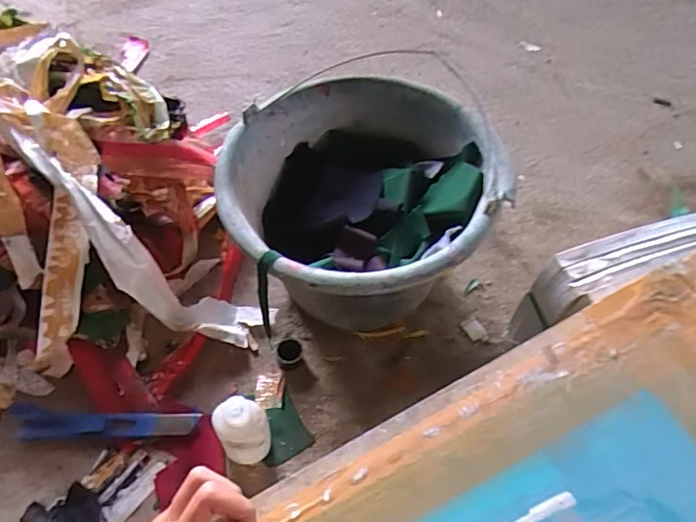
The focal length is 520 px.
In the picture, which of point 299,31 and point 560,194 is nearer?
point 560,194

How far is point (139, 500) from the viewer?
1.370 ft

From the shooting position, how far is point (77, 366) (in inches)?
18.29

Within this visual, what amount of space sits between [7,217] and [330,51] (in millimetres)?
554

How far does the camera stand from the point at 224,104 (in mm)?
717

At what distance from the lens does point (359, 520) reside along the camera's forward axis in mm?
320

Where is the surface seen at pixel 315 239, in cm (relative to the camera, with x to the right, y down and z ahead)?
(-2.9, -2.0, 46.2)

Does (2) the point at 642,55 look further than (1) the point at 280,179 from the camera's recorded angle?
Yes

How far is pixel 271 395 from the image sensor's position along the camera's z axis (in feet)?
1.544

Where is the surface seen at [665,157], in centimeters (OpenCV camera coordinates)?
(41.7, -13.5, 67.7)

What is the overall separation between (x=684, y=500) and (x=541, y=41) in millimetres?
761

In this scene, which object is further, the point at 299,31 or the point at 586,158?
the point at 299,31

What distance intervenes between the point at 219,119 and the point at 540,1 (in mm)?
663

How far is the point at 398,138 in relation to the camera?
54.5cm

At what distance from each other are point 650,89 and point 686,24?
0.761 ft

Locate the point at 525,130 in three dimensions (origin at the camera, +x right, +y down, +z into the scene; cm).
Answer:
(24.5, -18.0, 71.1)

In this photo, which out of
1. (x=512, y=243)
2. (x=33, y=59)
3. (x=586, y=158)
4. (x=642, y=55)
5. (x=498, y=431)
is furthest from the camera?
(x=642, y=55)

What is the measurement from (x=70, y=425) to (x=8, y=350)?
99 millimetres

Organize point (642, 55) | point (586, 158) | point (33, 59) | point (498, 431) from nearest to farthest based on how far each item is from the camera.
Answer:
point (498, 431) → point (33, 59) → point (586, 158) → point (642, 55)

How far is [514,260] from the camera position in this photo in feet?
1.885

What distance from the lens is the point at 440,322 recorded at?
1.711ft

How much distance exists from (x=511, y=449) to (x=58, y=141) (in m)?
0.418

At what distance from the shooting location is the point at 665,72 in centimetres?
79.7
